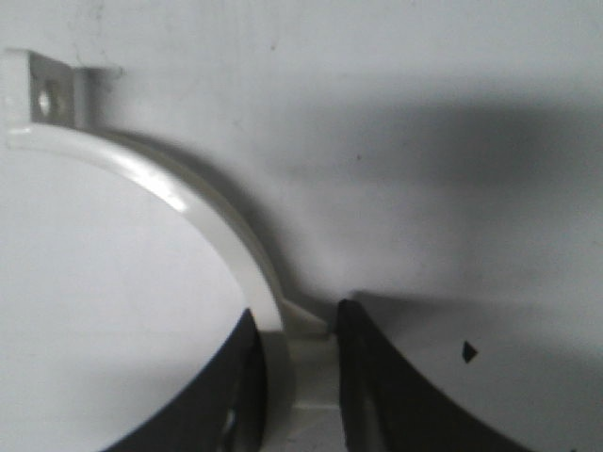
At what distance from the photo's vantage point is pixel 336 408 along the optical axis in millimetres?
71

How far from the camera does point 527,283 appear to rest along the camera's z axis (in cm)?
12.7

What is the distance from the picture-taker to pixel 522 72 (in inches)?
4.76

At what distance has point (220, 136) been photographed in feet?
0.409

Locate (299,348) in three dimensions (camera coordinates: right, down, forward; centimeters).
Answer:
(0.0, 3.3, 11.3)

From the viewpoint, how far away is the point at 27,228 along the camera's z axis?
0.129m

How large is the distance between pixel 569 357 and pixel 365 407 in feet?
0.285

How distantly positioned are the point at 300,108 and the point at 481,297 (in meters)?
0.071

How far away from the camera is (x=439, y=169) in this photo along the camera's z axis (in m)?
0.124

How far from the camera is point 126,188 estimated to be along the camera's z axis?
0.416ft

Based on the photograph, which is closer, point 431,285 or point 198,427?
point 198,427

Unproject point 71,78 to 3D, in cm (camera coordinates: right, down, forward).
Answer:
(-5.7, -3.4, 11.8)

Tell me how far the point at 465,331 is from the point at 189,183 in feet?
0.276

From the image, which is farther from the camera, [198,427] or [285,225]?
[285,225]

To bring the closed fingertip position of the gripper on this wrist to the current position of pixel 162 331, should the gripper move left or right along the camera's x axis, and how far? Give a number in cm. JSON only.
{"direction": "left", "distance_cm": 4.1}

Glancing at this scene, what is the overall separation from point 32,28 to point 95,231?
0.055 meters

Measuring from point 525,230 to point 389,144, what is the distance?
43 millimetres

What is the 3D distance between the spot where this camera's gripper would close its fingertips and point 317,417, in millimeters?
20

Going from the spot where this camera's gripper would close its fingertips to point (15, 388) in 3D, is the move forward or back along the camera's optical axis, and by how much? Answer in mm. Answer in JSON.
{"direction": "forward", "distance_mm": 18}

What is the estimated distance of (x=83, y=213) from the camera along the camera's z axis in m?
0.128

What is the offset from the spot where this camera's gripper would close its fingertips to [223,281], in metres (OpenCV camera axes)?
(-0.024, -0.014, 0.013)

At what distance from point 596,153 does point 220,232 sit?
100 millimetres

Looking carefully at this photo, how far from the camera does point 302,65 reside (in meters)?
0.122

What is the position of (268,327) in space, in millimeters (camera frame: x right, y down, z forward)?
(-7, 26, 107)
